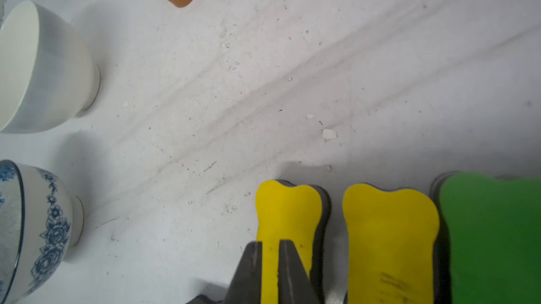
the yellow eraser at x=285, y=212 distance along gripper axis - 0.025 meters.
